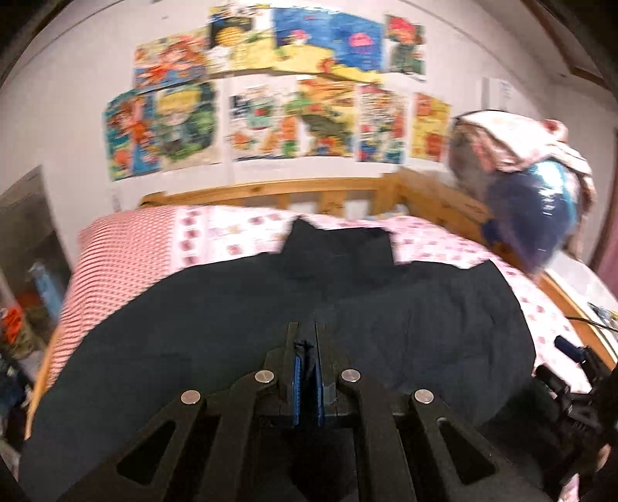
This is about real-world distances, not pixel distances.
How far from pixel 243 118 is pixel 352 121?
0.450 meters

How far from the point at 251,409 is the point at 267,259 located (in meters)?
0.305

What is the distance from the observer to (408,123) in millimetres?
910

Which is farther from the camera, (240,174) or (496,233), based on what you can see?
(240,174)

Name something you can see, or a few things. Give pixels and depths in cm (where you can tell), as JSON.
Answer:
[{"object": "black jacket", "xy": [270, 305]}, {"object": "bed", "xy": [128, 247], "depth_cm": 29.8}, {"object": "headboard", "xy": [270, 193], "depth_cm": 90.1}]

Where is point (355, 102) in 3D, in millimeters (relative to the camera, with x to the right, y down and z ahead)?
(209, -699, 811)

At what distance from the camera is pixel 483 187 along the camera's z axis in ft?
1.671

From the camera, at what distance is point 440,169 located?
3.596 feet

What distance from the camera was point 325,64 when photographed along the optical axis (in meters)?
0.689

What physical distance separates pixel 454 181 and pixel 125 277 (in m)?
1.037

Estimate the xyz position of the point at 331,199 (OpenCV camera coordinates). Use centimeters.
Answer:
(11.2, -29.4, 99.0)

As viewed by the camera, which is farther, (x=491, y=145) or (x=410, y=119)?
(x=410, y=119)

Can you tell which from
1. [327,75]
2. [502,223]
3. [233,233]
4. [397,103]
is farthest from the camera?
[397,103]

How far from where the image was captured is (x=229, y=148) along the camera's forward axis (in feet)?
2.647

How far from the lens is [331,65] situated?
694 mm

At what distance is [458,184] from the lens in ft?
2.371

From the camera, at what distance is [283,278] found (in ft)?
1.090

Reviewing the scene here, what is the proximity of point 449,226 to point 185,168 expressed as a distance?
3.363 ft
